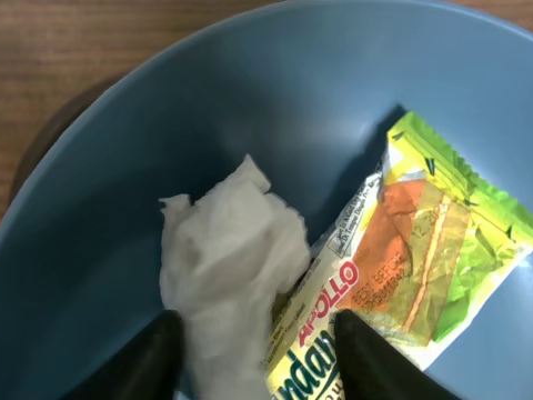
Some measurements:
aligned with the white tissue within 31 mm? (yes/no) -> yes
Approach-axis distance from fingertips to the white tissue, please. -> Approximately 12 mm.
